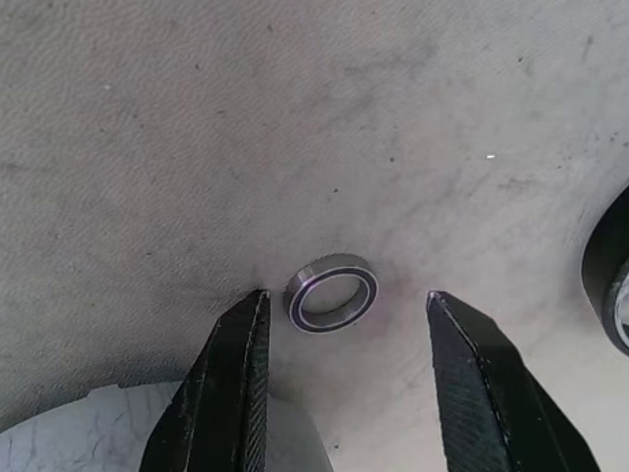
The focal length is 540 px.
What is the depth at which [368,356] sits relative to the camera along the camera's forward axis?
0.119 meters

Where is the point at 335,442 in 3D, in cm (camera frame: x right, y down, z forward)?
(0.5, 5.3, 14.1)

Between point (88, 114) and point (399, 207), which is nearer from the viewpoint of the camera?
point (88, 114)

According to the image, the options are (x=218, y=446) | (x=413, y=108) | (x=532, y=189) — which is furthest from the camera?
(x=532, y=189)

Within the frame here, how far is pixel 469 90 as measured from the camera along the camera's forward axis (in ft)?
0.293

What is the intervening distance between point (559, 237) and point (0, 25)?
0.112 meters

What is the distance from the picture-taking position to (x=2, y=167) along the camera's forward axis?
7.0cm

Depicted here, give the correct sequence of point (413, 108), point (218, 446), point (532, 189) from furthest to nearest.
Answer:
point (532, 189)
point (413, 108)
point (218, 446)

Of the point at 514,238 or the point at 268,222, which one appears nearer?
the point at 268,222

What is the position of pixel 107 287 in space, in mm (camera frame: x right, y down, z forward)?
(-34, 9, 88)

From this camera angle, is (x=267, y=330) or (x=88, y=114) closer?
(x=88, y=114)

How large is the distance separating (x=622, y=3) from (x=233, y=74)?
0.210 ft

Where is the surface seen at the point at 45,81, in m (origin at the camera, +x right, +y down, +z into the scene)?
(-0.034, -0.020, 0.066)

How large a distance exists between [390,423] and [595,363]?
67 millimetres

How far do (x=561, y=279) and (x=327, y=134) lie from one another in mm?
79

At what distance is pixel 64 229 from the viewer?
7.9cm

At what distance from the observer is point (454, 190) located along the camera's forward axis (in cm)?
10.2

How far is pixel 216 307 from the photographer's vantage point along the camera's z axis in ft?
0.328

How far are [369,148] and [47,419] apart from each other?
0.077 metres

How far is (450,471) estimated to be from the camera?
0.090 meters

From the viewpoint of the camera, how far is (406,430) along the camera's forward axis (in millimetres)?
152

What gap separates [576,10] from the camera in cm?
8.6

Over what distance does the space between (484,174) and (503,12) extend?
0.098ft
